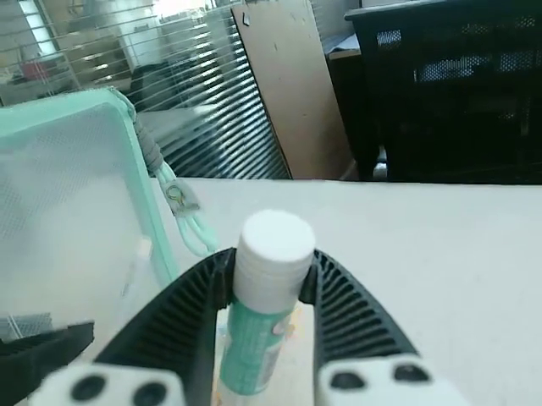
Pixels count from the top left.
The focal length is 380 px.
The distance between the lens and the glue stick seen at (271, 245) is 11.5 centimeters.
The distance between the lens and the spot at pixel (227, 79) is 121.4 centimeters.
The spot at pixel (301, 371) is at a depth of 28.6 centimeters.
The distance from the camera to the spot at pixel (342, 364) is 8.0 centimeters.
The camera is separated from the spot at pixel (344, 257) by 40.7 centimeters.
